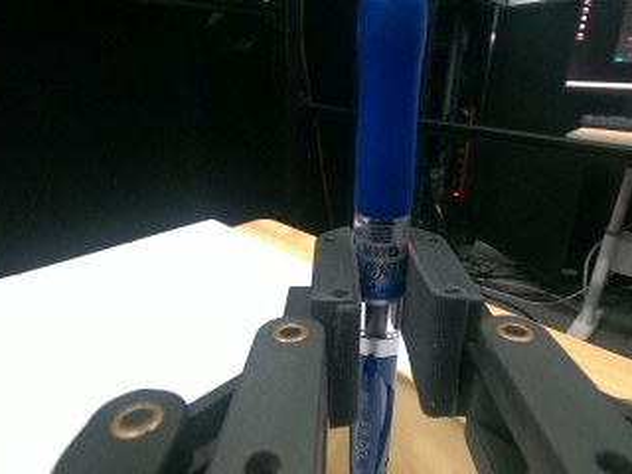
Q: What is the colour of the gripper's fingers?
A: Dark grey
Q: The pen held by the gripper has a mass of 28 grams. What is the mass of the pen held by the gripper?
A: 28 grams
Q: The spot at x=455, y=198 vs the jaw-clamped pen @ x=388, y=129, which is nearer the lens?
A: the jaw-clamped pen @ x=388, y=129
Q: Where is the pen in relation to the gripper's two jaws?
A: Between the two jaws
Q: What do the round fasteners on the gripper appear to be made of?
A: They appear to be made of brass-coloured metal.
Q: Find the distance between the spot at x=99, y=20 and the camera. Use inches.
A: around 41.3 inches
